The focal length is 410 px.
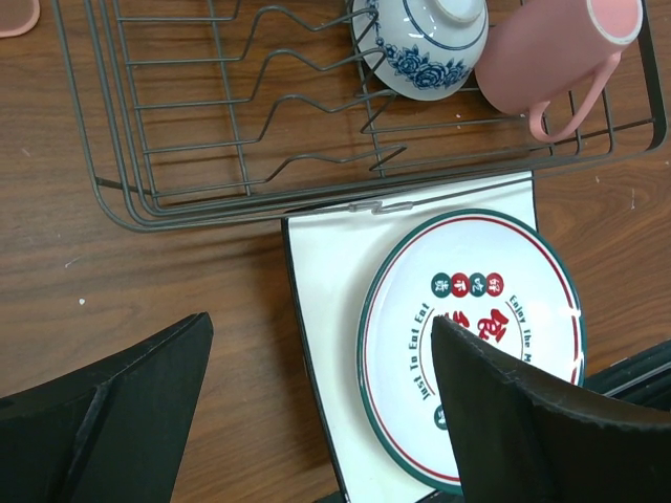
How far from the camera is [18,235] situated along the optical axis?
0.260 metres

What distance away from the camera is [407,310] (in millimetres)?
287

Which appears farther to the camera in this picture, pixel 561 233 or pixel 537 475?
pixel 561 233

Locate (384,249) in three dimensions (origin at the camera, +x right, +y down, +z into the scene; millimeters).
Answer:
(29, -3, 279)

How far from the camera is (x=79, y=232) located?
0.272 m

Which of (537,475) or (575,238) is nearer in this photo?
(537,475)

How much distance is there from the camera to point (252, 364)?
1.015ft

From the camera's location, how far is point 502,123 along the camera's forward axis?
0.409 m

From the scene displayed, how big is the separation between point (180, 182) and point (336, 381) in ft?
0.588

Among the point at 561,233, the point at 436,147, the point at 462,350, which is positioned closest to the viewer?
the point at 462,350

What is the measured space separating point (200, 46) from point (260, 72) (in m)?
0.047

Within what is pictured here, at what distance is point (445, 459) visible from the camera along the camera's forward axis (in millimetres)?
289

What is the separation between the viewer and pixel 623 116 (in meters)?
0.478

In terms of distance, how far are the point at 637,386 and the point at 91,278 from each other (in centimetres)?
56.4

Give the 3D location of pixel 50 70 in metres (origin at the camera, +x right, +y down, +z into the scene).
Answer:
(-0.195, -0.123, 0.271)

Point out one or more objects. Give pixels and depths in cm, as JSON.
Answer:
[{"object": "small bowl", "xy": [419, 47], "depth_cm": 30.5}, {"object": "square plate", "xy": [320, 314], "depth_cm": 26.0}, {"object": "mug", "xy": [535, 52], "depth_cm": 31.4}, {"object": "dish rack", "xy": [241, 200], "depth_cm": 30.8}, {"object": "round dish", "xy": [409, 330], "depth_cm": 28.8}]

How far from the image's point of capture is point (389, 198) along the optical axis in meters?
0.282

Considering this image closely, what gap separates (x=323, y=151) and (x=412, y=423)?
22.0 cm
